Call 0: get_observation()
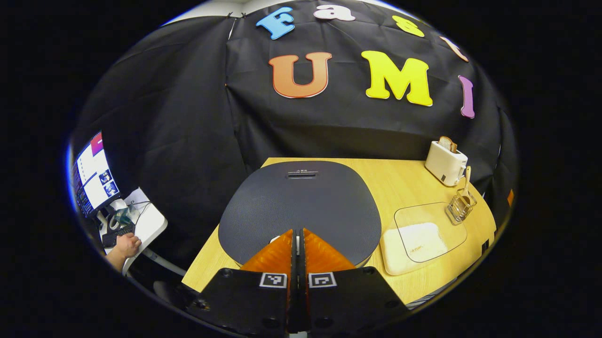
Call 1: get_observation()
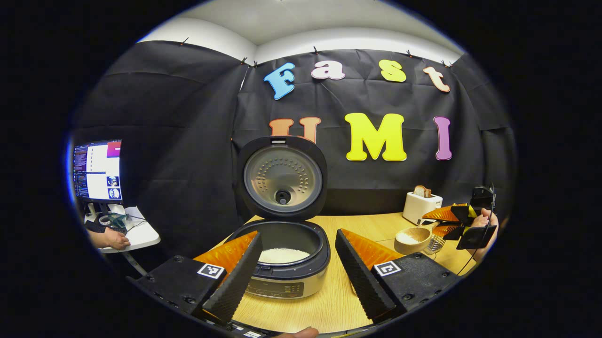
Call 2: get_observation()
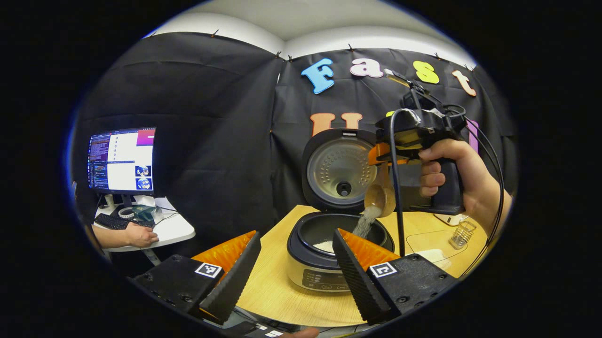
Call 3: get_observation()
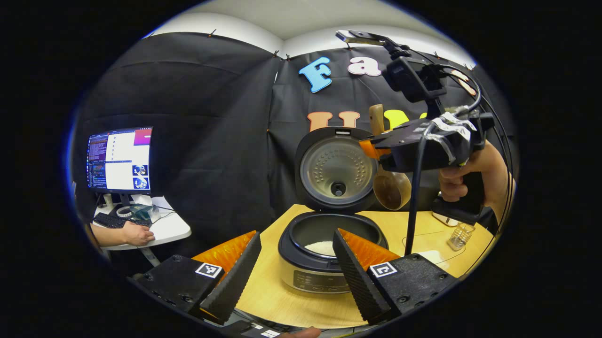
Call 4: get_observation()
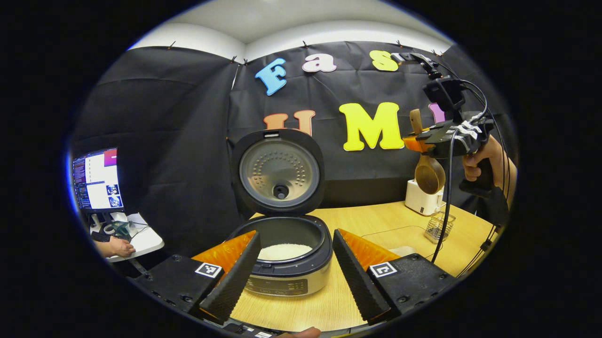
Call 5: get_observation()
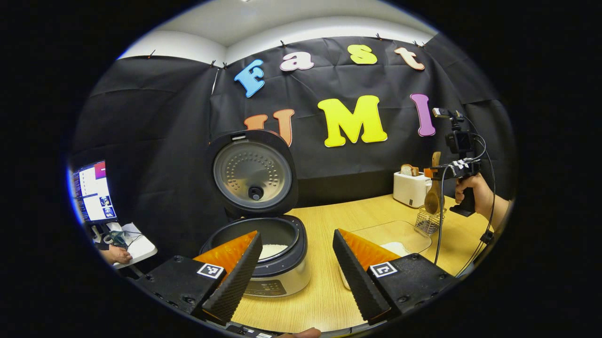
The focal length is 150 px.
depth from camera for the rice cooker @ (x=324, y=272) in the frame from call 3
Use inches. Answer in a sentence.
By my estimate, the rice cooker @ (x=324, y=272) in the frame from call 3 is 6.5 in from the camera.

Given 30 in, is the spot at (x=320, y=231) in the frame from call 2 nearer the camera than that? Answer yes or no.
yes

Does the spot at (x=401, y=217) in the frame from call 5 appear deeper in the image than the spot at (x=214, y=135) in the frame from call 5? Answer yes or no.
no

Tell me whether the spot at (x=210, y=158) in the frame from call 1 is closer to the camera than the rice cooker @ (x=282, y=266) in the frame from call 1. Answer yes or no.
no

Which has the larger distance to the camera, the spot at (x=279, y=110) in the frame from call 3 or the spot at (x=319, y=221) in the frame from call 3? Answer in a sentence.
Of the spot at (x=279, y=110) in the frame from call 3 and the spot at (x=319, y=221) in the frame from call 3, the one with the larger depth is the spot at (x=279, y=110) in the frame from call 3.

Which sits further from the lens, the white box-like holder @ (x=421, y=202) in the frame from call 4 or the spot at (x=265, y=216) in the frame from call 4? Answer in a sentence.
Of the spot at (x=265, y=216) in the frame from call 4 and the white box-like holder @ (x=421, y=202) in the frame from call 4, the one farther from the camera is the white box-like holder @ (x=421, y=202) in the frame from call 4.

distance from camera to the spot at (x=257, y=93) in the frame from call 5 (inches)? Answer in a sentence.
The spot at (x=257, y=93) in the frame from call 5 lies at roughly 32.1 in from the camera.

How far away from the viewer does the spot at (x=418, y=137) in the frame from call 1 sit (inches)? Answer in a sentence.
From where the picture was taken, the spot at (x=418, y=137) in the frame from call 1 is about 23.6 in away.

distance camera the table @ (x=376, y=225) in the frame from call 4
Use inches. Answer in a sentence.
The z-distance from the camera to the table @ (x=376, y=225) in the frame from call 4 is 20.1 in.

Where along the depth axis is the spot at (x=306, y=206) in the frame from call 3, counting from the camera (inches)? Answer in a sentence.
Looking through the camera, the spot at (x=306, y=206) in the frame from call 3 is about 15.5 in away.

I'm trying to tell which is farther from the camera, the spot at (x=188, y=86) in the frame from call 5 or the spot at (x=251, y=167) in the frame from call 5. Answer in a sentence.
Checking the spot at (x=188, y=86) in the frame from call 5 against the spot at (x=251, y=167) in the frame from call 5, the farther from the camera turns out to be the spot at (x=188, y=86) in the frame from call 5.

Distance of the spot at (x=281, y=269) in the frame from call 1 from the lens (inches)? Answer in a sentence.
The camera is separated from the spot at (x=281, y=269) in the frame from call 1 by 7.1 in.

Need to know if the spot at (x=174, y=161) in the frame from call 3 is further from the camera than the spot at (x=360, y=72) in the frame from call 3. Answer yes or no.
no

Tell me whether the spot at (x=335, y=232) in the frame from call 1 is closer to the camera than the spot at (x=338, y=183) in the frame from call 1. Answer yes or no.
yes

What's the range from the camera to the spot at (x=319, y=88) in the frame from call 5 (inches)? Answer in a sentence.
The camera sees the spot at (x=319, y=88) in the frame from call 5 at a depth of 27.8 in.

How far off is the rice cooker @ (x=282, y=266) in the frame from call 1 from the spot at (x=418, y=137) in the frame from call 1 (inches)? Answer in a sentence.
Taking depth into account, the spot at (x=418, y=137) in the frame from call 1 and the rice cooker @ (x=282, y=266) in the frame from call 1 are 34.2 in apart.

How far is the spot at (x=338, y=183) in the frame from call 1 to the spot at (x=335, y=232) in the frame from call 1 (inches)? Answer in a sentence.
The straight-line distance between the spot at (x=338, y=183) in the frame from call 1 and the spot at (x=335, y=232) in the frame from call 1 is 11.8 in.

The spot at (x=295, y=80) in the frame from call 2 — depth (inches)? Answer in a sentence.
In camera coordinates, the spot at (x=295, y=80) in the frame from call 2 has a depth of 36.8 in.

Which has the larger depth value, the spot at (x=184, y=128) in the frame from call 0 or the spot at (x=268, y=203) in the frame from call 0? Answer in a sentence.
Of the spot at (x=184, y=128) in the frame from call 0 and the spot at (x=268, y=203) in the frame from call 0, the more distant from the viewpoint is the spot at (x=184, y=128) in the frame from call 0.

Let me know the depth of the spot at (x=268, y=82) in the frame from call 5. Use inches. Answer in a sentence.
From the lens, the spot at (x=268, y=82) in the frame from call 5 is about 31.0 in away.

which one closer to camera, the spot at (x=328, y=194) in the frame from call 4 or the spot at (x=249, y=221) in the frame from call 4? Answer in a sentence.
Of the spot at (x=249, y=221) in the frame from call 4 and the spot at (x=328, y=194) in the frame from call 4, the one nearer the lens is the spot at (x=249, y=221) in the frame from call 4.

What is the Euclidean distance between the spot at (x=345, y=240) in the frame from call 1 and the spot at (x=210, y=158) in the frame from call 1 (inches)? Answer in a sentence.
The actual distance between the spot at (x=345, y=240) in the frame from call 1 and the spot at (x=210, y=158) in the frame from call 1 is close to 36.0 in.

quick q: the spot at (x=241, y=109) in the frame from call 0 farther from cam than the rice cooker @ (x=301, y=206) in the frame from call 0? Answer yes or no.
yes

